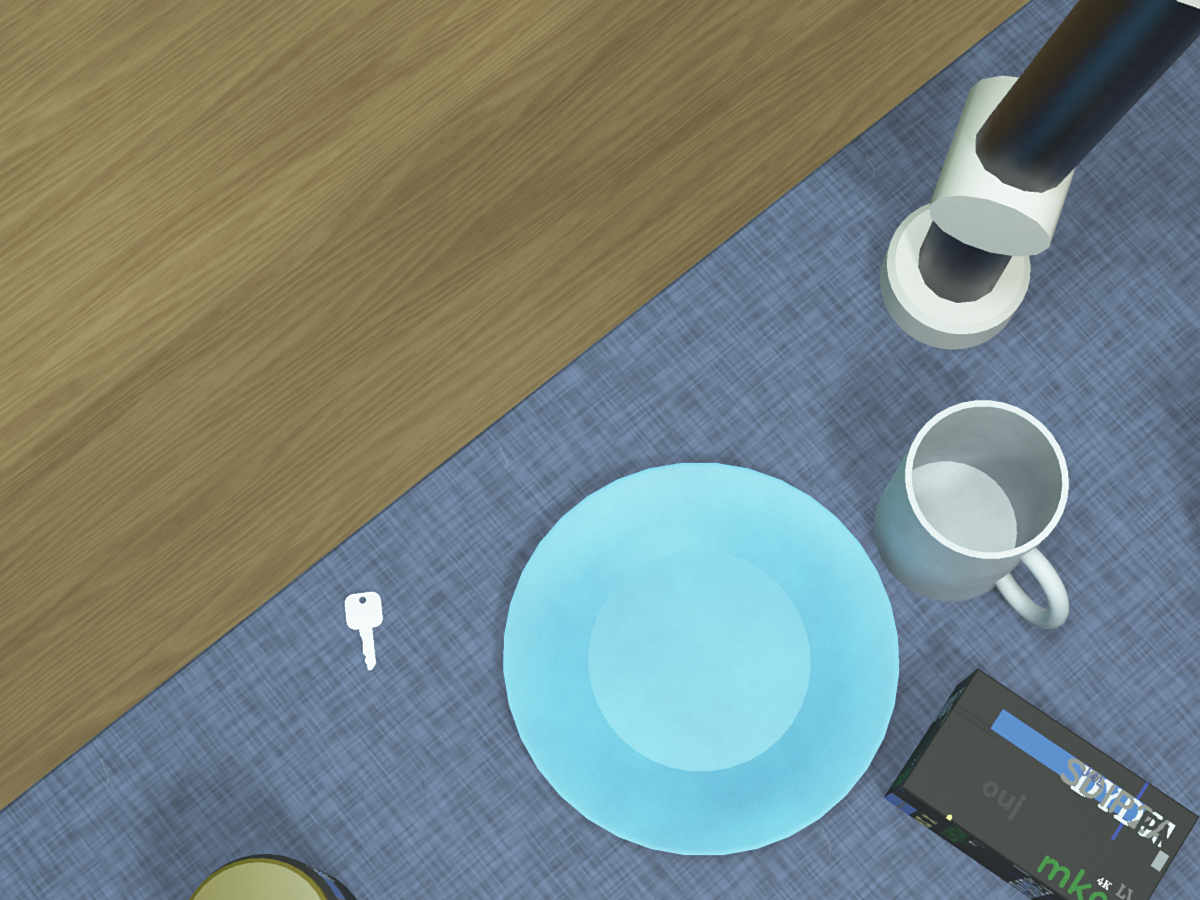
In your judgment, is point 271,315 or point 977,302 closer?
point 977,302

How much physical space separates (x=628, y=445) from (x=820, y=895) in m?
0.256

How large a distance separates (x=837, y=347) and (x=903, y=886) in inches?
11.38

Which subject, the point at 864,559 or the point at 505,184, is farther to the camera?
the point at 505,184

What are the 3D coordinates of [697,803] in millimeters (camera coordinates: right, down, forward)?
(50, 180, 1042)

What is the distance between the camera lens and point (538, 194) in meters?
1.891

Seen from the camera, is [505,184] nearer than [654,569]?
No

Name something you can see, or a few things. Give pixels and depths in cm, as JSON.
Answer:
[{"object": "plate", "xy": [701, 659], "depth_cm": 106.7}, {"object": "key", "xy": [365, 621], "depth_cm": 107.2}]

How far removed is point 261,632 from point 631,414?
22.8cm

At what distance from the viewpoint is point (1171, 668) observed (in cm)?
107.2

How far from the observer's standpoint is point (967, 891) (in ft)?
3.418

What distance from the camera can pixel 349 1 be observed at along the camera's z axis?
1940 millimetres

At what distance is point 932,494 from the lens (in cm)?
109.1

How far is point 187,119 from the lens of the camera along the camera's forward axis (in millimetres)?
1908

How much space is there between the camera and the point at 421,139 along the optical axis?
1904 mm

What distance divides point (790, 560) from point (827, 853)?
152 millimetres

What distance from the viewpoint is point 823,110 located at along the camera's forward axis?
191.4 cm

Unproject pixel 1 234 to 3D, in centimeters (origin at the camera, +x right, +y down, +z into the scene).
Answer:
(-55.0, -19.8, 187.8)
